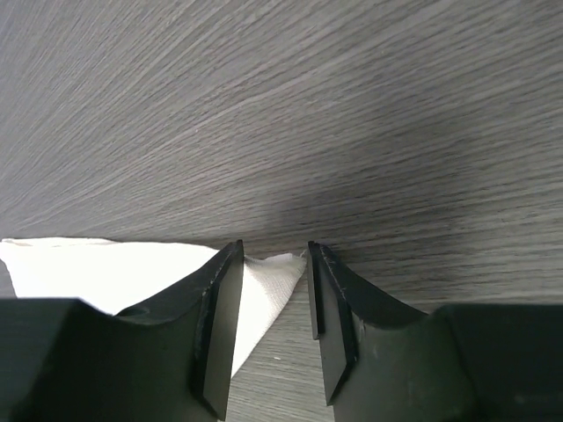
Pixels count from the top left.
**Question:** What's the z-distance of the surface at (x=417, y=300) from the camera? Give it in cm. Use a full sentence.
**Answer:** Measured from the camera, the surface at (x=417, y=300) is 13.1 cm away.

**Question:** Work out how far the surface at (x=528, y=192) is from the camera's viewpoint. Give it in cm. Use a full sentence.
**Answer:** Along the camera's viewing axis, the surface at (x=528, y=192) is 10.3 cm out.

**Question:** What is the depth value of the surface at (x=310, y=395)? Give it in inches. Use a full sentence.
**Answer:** The depth of the surface at (x=310, y=395) is 6.9 in.

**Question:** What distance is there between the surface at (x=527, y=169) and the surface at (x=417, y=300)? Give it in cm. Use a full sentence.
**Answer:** A straight line from the surface at (x=527, y=169) to the surface at (x=417, y=300) would be 5.9 cm long.

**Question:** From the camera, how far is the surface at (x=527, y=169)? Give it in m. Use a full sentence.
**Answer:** The estimated depth of the surface at (x=527, y=169) from the camera is 0.102 m.

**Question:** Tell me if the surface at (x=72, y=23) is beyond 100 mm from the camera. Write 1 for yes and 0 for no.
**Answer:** 1

